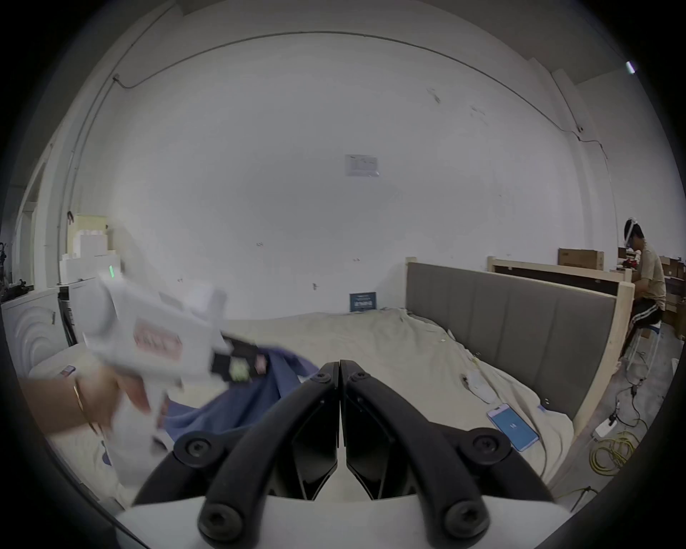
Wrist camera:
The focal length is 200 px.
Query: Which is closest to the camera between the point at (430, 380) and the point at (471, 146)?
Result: The point at (430, 380).
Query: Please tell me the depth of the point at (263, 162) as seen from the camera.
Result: 1125 millimetres.
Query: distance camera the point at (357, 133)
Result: 1173 millimetres.
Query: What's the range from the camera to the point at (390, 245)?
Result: 1294 millimetres.
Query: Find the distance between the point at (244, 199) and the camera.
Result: 1140 millimetres.
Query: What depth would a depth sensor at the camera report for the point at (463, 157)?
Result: 1283 millimetres.
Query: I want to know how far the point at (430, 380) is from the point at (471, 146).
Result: 1816 millimetres.
